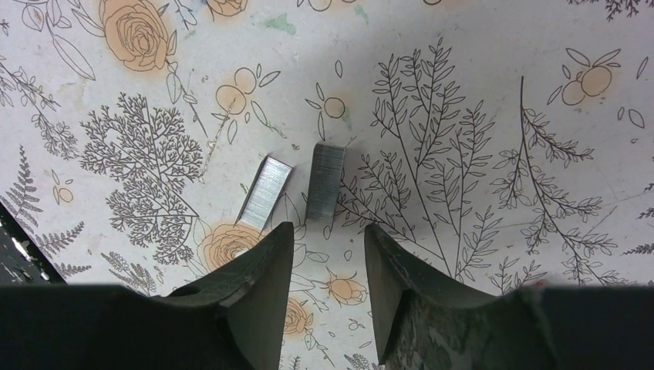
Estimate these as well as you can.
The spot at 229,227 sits 160 millimetres from the camera.
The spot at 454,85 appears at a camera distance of 123 millimetres.
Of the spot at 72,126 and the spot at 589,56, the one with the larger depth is the spot at 72,126.
